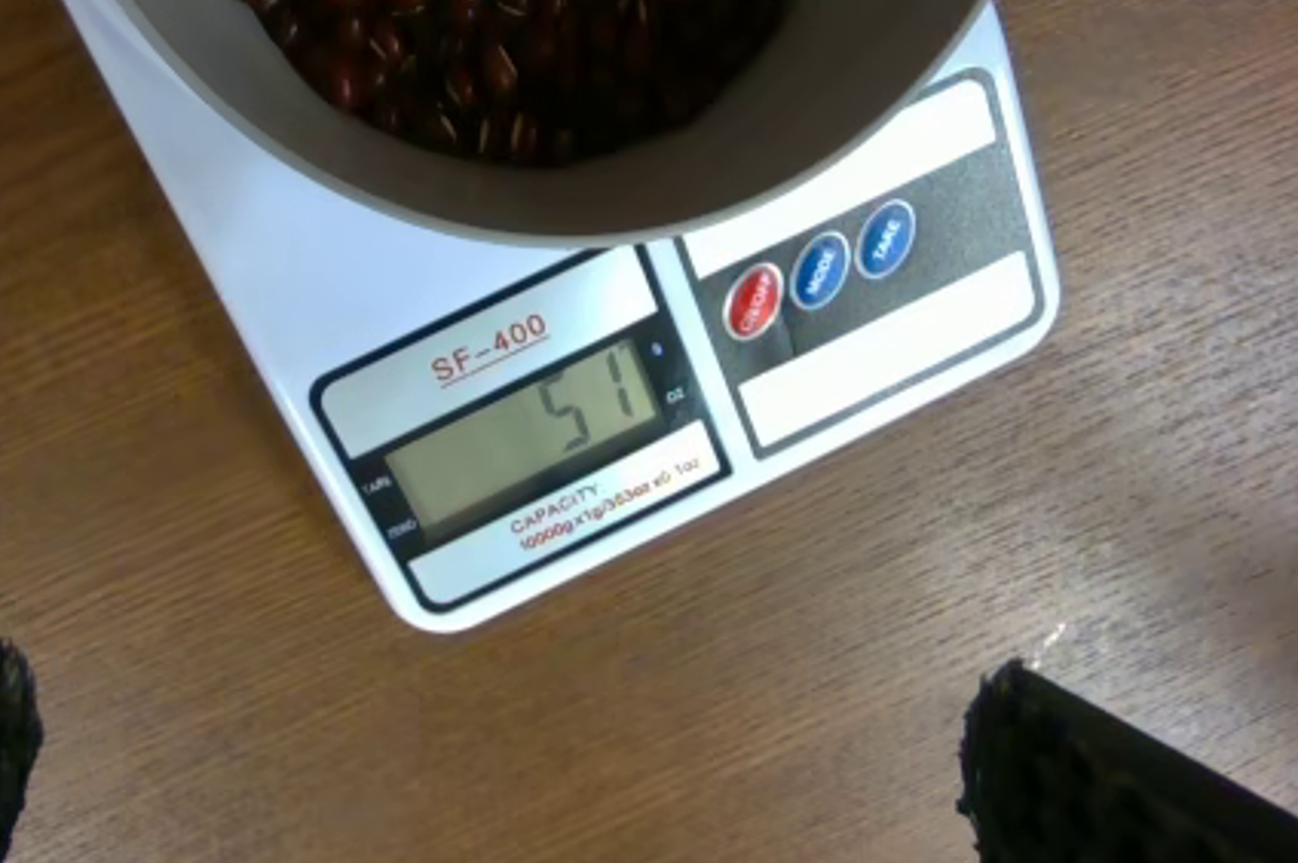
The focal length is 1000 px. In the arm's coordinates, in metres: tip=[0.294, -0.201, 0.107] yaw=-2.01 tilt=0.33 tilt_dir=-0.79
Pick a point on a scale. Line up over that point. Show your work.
Scale: pixel (540, 396)
Spot straight below the gripper: (453, 464)
Error right in the picture ≈ 0.017 m
Error up in the picture ≈ 0.013 m
Picture right, in the arm's axes = (cos(yaw), sin(yaw)) = (cos(-2.01), sin(-2.01)) = (-0.425, -0.905)
Picture up, in the arm's axes = (-sin(yaw), cos(yaw)) = (0.905, -0.425)
Move = error right · picture right + error up · picture up = 0.017 · (-0.425, -0.905) + 0.013 · (0.905, -0.425) = (0.005, -0.021) m
New position = tip + move = (0.294, -0.201) + (0.005, -0.021) = (0.299, -0.222) m
Length of the move = √(0.005² + (-0.021)²) = 0.022 m
Lined up to begin with (within 0.02 m)? 0.022 ≥ 0.02, so no
